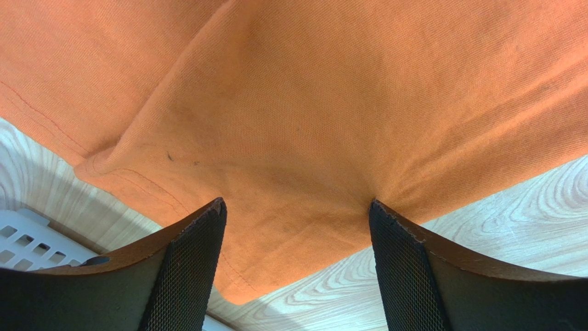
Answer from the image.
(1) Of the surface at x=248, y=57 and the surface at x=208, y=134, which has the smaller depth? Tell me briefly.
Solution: The surface at x=248, y=57 is closer.
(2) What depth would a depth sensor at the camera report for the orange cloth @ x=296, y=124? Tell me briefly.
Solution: It's 123 millimetres away.
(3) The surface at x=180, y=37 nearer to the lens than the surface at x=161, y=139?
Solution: yes
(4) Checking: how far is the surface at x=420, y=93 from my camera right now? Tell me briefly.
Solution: I'd say 110 millimetres.
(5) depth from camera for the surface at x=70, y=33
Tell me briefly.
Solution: Roughly 120 millimetres.
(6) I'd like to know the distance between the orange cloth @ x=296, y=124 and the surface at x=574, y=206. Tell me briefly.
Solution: ~130 millimetres
